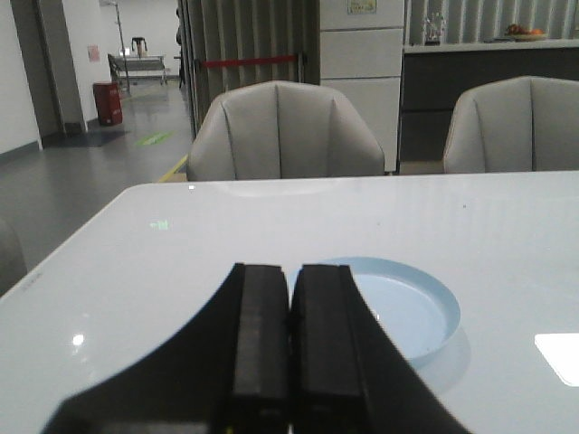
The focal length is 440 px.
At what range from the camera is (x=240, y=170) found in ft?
3.789

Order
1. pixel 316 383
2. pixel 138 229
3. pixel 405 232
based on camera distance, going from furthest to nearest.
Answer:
pixel 138 229, pixel 405 232, pixel 316 383

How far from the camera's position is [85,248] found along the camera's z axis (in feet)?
2.106

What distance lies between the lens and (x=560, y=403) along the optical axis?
339 mm

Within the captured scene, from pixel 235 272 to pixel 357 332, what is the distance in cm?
3.5

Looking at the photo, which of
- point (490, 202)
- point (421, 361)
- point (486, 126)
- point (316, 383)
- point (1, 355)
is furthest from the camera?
point (486, 126)

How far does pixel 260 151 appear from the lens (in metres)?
1.171

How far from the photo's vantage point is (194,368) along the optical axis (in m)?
0.074

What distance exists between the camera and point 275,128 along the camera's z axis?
1.189 m

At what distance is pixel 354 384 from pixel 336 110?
3.669 feet

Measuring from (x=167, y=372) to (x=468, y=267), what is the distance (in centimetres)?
53.0

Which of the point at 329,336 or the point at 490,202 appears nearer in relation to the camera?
the point at 329,336

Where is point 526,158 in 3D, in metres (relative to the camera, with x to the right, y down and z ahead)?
(0.567, -0.092, 1.075)

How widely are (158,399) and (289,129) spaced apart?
113.8 centimetres

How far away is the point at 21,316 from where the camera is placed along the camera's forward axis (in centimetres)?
48.0

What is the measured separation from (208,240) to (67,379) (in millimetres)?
289

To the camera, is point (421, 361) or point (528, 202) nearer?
point (421, 361)

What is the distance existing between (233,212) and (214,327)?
67.2 cm

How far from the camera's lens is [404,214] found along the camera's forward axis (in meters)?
0.713

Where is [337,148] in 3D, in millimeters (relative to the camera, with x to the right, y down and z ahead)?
(122, -124, 1139)

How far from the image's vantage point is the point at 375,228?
66.8cm

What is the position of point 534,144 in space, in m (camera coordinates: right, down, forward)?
(0.587, -0.127, 1.077)

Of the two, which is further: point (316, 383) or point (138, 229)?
point (138, 229)
